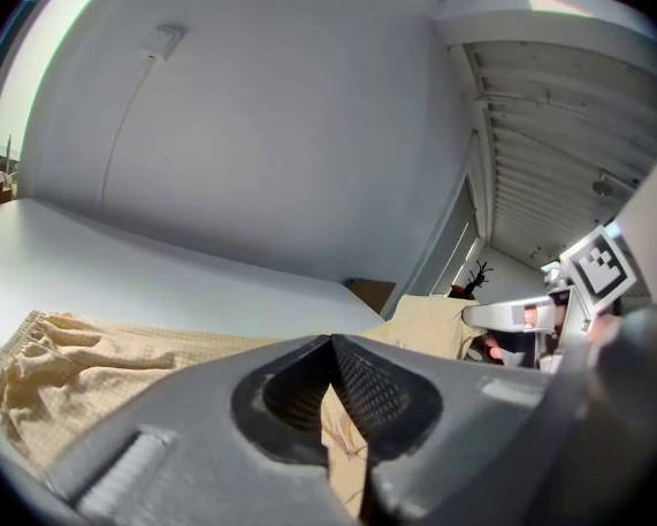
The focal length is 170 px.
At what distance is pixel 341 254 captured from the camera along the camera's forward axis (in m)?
0.87

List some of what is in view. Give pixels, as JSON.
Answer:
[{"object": "tan pants", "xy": [91, 359]}]

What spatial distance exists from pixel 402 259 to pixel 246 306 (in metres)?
1.21

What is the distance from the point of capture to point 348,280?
1003 millimetres

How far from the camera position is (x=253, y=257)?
0.61 meters

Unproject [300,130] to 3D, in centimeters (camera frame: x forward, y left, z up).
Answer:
(48.6, 9.4, 44.2)

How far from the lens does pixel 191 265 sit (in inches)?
14.41

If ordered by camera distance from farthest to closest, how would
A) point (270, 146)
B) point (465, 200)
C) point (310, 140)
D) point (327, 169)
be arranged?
point (465, 200)
point (327, 169)
point (310, 140)
point (270, 146)

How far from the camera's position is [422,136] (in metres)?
0.80

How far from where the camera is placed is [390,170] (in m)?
0.79

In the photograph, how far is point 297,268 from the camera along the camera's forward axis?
74.8 centimetres

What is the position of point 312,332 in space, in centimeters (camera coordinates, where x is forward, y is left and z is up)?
(36.3, 3.5, -15.0)

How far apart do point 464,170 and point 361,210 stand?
138.3 centimetres

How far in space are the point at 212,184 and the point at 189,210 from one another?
0.337ft

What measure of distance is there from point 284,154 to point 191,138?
0.29m

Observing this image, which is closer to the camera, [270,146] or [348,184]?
[270,146]

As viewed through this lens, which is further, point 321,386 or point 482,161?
point 482,161

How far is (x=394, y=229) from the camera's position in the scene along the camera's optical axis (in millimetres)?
1038
